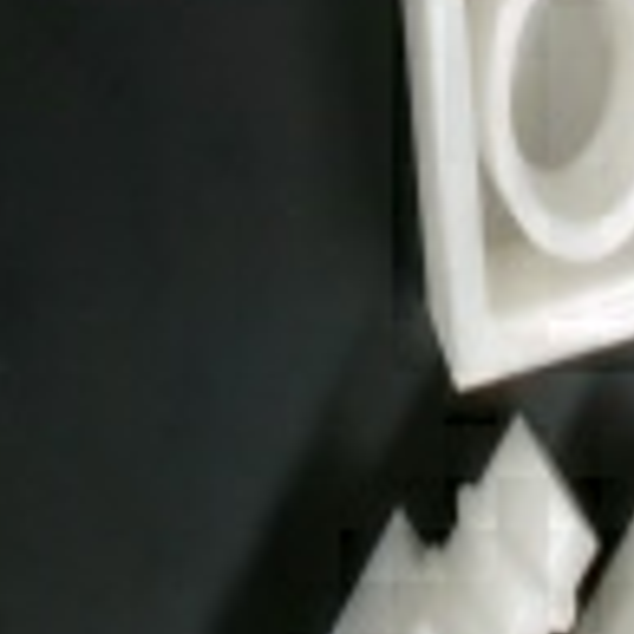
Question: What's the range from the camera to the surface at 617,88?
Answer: 0.188 m.

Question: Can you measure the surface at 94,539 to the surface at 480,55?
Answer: Roughly 0.095 m in a straight line.

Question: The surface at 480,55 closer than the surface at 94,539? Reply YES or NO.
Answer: YES.

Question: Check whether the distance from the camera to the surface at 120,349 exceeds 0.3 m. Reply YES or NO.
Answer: NO.

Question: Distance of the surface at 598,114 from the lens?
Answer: The camera is 0.195 m from the surface at 598,114.

